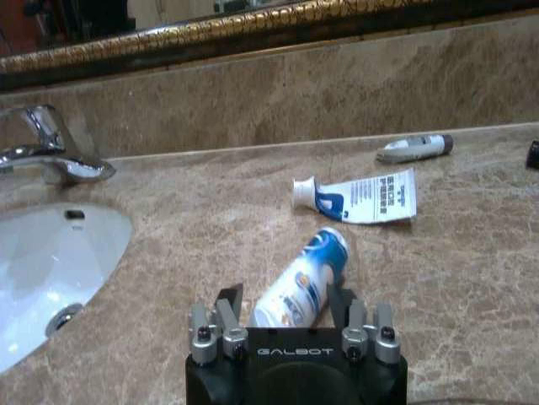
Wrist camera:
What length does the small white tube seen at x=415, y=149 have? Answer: Lengthwise, the small white tube seen at x=415, y=149 comes in at around 108mm.
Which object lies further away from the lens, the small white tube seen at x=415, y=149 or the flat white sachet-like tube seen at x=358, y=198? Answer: Of the pair the small white tube seen at x=415, y=149 and the flat white sachet-like tube seen at x=358, y=198, the one farther out is the small white tube.
